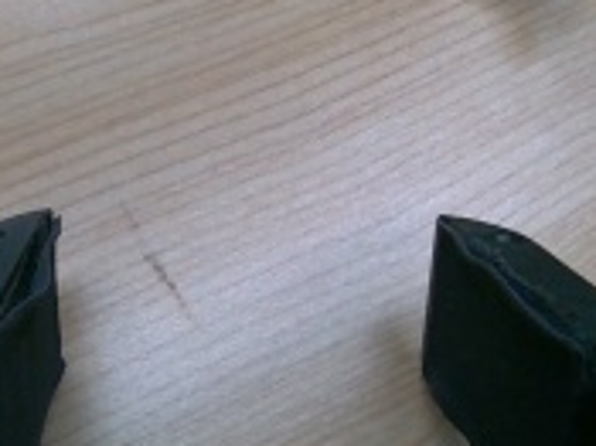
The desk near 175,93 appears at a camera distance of 0.13 m.
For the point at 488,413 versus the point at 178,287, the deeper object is the point at 178,287.
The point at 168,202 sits 0.12 m from the camera.
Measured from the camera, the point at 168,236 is 0.12 m away.
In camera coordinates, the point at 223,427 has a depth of 0.11 m.
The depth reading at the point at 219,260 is 0.12 m.
